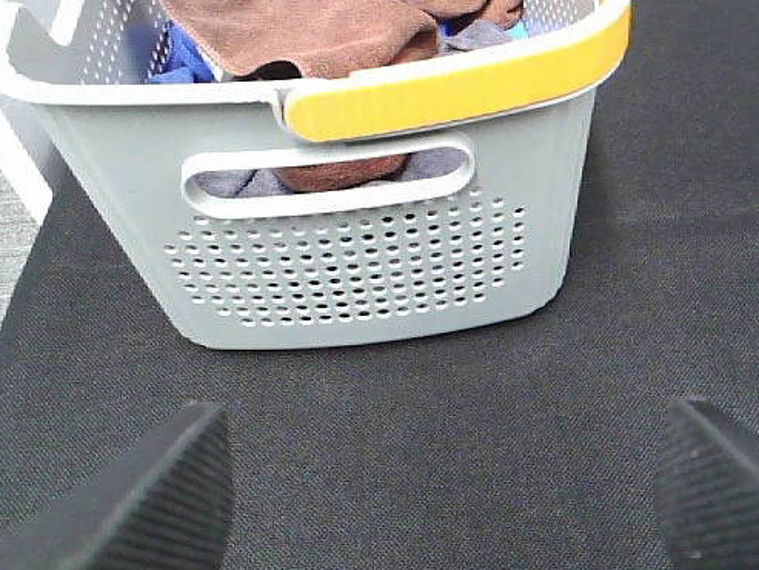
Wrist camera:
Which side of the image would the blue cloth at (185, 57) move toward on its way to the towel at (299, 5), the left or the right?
right
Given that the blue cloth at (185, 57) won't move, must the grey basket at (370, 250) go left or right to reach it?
left
